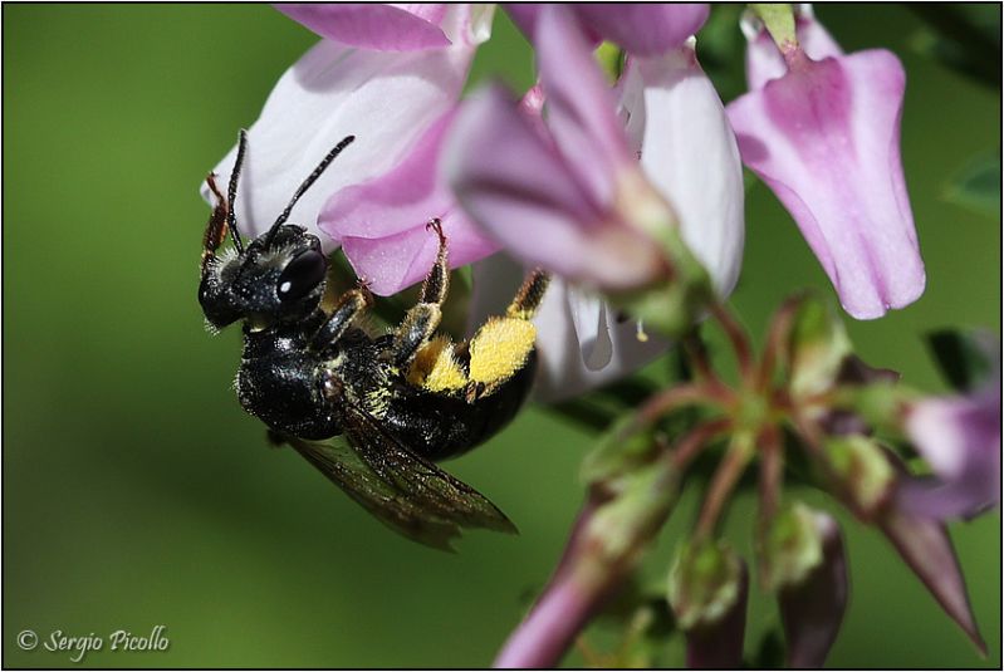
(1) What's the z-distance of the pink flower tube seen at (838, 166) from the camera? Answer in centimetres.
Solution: Approximately 7.0 cm
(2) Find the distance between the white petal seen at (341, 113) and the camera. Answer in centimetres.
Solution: Approximately 7.3 cm
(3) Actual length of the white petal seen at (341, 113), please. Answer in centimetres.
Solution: Approximately 1.1 cm
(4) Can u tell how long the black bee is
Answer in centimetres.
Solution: Approximately 1.5 cm
